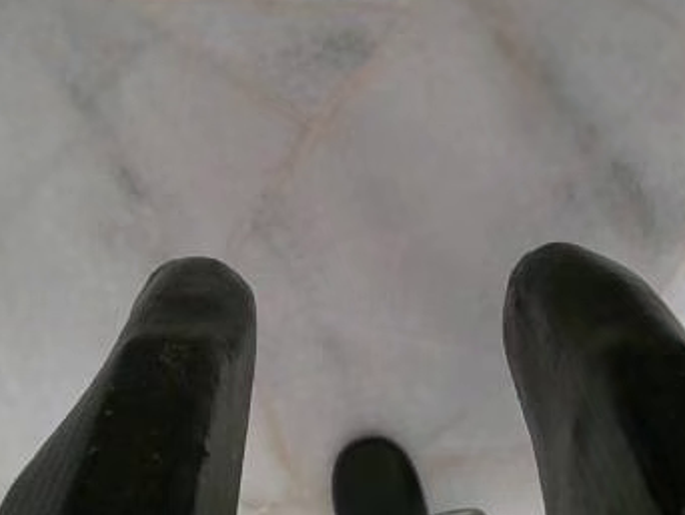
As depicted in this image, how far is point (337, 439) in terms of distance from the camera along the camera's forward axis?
2.148 feet

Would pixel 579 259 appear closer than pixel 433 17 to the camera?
Yes

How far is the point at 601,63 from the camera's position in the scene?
0.696m

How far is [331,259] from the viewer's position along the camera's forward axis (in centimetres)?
67.0

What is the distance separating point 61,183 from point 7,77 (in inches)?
4.12

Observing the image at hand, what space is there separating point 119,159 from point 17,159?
0.086 meters

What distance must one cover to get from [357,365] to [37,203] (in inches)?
11.78

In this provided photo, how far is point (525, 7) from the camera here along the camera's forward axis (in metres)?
0.698

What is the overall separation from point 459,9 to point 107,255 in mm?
365

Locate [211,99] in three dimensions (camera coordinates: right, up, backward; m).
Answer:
(-0.111, 0.134, -0.683)

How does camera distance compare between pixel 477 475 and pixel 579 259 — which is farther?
pixel 477 475

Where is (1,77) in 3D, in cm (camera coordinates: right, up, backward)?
(-29.1, 15.4, -68.2)

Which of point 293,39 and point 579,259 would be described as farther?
point 293,39

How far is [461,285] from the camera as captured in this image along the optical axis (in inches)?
26.40

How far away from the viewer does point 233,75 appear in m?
0.685

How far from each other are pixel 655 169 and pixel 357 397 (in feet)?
1.040

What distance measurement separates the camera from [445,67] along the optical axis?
690mm

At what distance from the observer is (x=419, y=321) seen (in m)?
0.666

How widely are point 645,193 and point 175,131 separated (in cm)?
40.0

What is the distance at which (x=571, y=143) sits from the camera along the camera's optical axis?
2.255 feet

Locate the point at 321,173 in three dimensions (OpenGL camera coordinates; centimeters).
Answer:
(-1.8, 7.0, -67.8)
